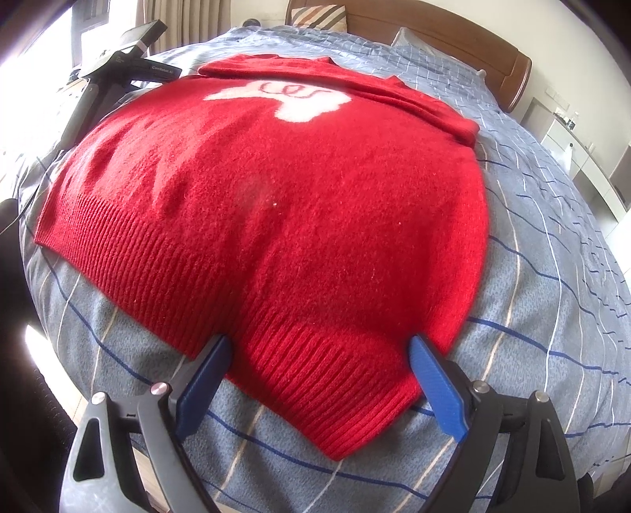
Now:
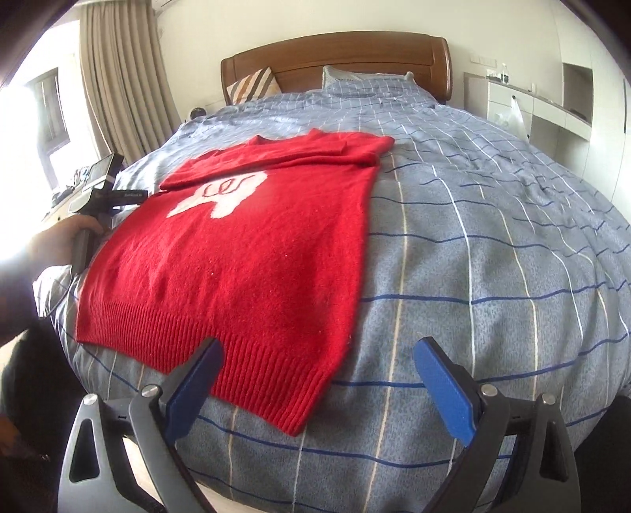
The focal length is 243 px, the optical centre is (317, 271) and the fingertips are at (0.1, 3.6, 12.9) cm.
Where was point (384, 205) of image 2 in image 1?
[496, 203]
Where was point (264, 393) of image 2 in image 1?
[317, 406]
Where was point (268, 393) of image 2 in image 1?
[323, 407]
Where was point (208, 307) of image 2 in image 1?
[257, 262]
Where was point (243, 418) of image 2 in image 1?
[268, 423]
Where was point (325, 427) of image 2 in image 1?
[372, 452]
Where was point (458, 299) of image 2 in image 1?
[543, 346]
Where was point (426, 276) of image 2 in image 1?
[530, 312]
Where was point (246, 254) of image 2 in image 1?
[337, 193]
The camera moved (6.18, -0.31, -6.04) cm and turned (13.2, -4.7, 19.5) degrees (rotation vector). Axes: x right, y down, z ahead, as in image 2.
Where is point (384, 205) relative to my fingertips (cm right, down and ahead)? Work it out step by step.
In image 1: (496, 203)
Lens distortion: too large to triangulate
Depth by eye ≈ 19.7 cm
Right of the camera ≈ 5.7 cm
Down from the camera ≈ -5.7 cm
Offset = (right, down, depth) − fingertips = (5.7, -5.7, 19.7) − (0.1, 3.6, 12.9) = (5.6, -9.3, 6.8) cm
Between the fingers? no
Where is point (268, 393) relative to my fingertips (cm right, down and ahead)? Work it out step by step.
In image 1: (323, 407)
Lens distortion: too large to triangulate
Depth by eye ≈ 13.1 cm
Right of the camera ≈ -3.0 cm
Down from the camera ≈ 7.4 cm
Offset = (right, down, depth) − fingertips = (-3.0, 7.4, 13.1) − (0.1, 3.6, 12.9) = (-3.1, 3.8, 0.2) cm
Between the fingers? no
